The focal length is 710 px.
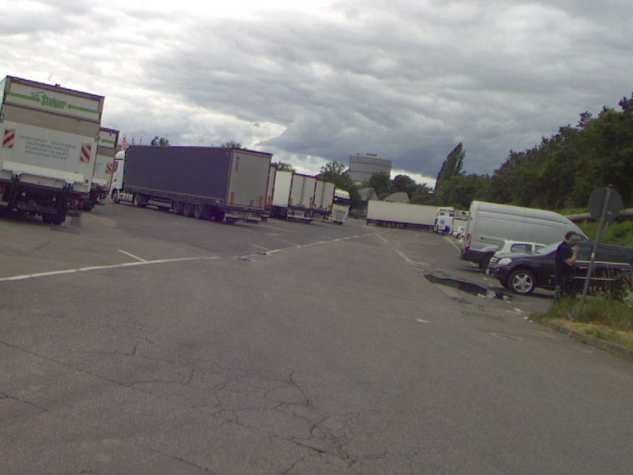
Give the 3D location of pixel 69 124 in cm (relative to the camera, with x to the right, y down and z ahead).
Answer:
(-647, -282, 1775)

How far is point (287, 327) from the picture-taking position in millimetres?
8453

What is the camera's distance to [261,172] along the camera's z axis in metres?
38.0

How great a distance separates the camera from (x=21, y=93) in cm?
1713

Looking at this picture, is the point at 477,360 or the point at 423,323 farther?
the point at 423,323

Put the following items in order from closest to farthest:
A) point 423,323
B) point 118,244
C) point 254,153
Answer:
1. point 423,323
2. point 118,244
3. point 254,153

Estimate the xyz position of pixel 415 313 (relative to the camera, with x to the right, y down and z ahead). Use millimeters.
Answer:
(1544, 1177, 11897)

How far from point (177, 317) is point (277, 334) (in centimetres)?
114

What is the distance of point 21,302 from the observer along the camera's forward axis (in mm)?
7325

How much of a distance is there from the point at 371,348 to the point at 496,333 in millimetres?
4087

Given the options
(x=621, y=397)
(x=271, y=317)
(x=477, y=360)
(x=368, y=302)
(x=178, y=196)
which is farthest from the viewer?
(x=178, y=196)

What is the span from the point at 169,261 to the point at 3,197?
298 inches

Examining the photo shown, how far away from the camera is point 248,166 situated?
123 feet

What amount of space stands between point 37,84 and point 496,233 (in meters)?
18.7

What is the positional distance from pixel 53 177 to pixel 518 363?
1298cm

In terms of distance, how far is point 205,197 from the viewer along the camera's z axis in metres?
38.4

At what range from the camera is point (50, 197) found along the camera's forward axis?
18199 mm

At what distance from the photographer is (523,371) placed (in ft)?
27.6

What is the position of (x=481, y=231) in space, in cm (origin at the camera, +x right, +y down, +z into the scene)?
(633, -28, 2916)

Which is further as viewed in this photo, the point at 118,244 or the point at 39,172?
the point at 39,172

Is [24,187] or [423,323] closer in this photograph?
[423,323]

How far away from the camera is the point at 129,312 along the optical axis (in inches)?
305

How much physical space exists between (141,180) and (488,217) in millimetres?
24484
